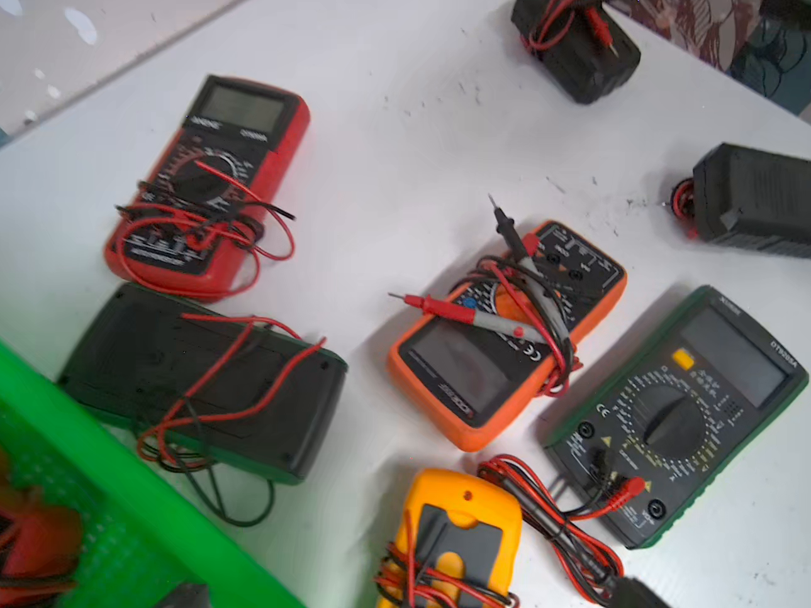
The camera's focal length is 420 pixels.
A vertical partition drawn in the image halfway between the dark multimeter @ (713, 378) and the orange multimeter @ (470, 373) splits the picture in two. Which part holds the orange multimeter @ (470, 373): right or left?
left
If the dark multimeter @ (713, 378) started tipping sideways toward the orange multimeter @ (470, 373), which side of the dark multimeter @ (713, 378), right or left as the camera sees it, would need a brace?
left
